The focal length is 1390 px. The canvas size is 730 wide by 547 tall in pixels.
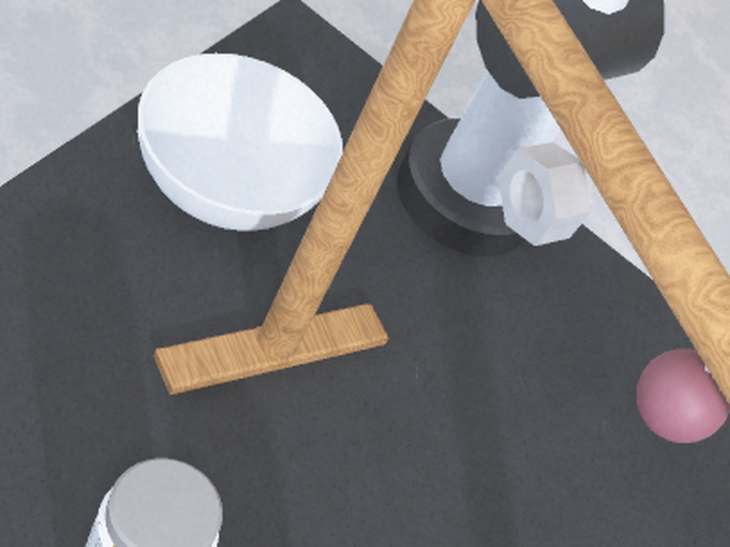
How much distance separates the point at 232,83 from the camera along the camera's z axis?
101.5cm

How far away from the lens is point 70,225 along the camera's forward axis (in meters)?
0.943

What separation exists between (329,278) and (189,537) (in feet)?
0.713

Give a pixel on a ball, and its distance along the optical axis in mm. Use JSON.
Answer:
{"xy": [680, 397], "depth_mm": 564}

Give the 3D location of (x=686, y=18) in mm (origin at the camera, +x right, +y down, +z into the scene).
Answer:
(648, -515, 2802)

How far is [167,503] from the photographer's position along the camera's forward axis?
0.694 m

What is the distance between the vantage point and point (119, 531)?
678 millimetres

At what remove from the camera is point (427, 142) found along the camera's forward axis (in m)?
1.046

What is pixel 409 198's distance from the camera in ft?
3.391

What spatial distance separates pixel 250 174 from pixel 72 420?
0.799 feet

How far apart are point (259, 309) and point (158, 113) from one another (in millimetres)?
158

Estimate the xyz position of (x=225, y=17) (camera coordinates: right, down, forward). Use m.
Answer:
(-0.236, -0.434, 2.380)

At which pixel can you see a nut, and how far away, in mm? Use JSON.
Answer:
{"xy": [556, 189], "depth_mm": 607}

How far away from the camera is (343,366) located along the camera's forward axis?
945mm

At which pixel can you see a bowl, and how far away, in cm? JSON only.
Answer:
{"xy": [237, 140], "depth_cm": 102.6}

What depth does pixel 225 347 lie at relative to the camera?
0.910 meters
